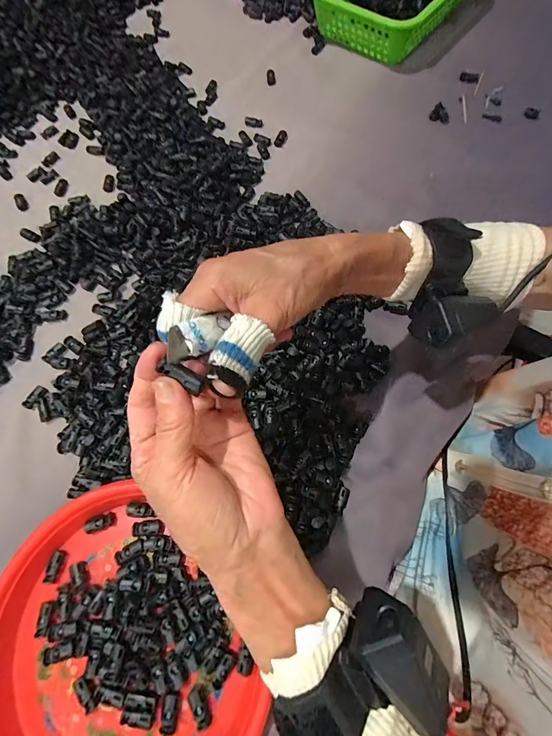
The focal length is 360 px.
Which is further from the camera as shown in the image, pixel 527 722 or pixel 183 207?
pixel 183 207

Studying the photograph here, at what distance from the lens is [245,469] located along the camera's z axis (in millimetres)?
221

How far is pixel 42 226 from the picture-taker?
0.507 m

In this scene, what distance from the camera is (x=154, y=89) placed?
0.556 metres

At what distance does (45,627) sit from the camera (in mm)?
363

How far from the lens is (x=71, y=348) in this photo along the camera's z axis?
0.447 meters

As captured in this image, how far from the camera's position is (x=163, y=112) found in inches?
20.64

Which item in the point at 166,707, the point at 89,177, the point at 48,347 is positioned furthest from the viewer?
the point at 89,177

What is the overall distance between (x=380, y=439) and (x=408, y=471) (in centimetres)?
4.1

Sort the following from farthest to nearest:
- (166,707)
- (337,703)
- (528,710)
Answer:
(166,707) > (528,710) > (337,703)

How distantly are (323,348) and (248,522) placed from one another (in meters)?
0.246

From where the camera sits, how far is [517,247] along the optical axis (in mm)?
262

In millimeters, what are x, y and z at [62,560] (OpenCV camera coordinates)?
(-208, 186, 384)

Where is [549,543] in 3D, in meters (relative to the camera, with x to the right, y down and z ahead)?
(0.177, 0.111, 0.236)

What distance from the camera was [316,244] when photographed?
212 millimetres

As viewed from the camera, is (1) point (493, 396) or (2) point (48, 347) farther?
(2) point (48, 347)

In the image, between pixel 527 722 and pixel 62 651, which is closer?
pixel 527 722

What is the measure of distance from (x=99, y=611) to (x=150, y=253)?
0.386 meters

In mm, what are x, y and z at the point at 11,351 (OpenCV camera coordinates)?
(-319, -25, 449)

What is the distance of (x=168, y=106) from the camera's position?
0.534 metres

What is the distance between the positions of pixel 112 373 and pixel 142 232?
193mm

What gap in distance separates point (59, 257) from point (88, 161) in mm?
189

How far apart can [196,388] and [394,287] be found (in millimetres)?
160
